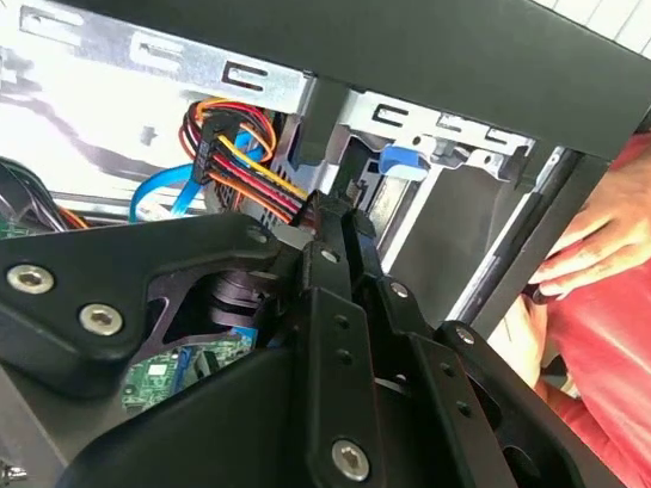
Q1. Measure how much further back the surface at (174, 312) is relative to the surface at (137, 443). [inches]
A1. 1.6

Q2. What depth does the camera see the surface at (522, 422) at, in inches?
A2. 4.1

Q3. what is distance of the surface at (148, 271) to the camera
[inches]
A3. 3.4

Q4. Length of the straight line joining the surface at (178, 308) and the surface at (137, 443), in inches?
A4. 2.0

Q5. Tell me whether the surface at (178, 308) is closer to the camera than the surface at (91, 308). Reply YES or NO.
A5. NO

